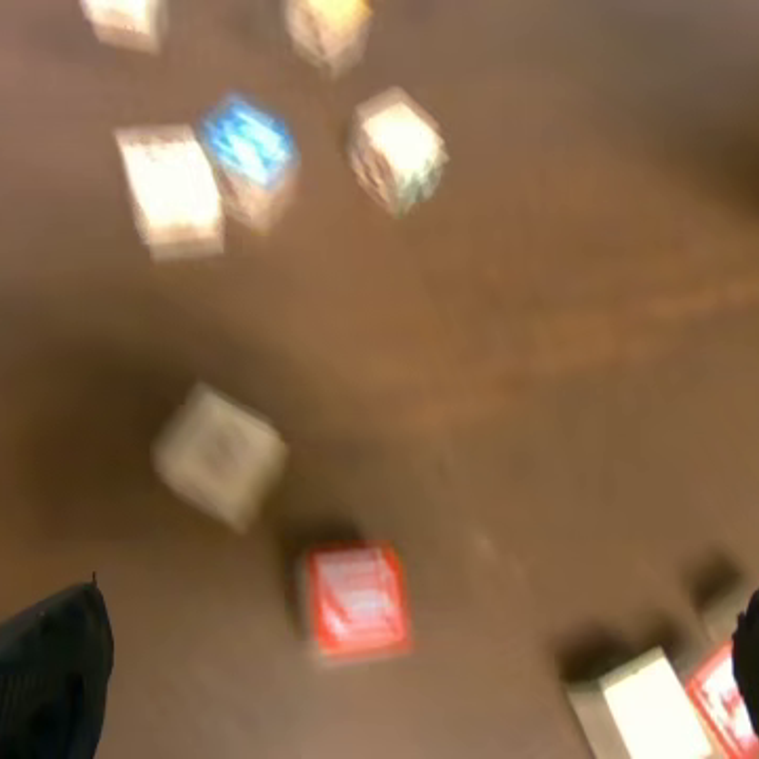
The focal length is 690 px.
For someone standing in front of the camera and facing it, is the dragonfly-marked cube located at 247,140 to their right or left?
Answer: right
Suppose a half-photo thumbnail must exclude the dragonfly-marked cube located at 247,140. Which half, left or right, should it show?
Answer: right
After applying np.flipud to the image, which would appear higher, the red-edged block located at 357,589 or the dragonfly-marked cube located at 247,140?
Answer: the red-edged block
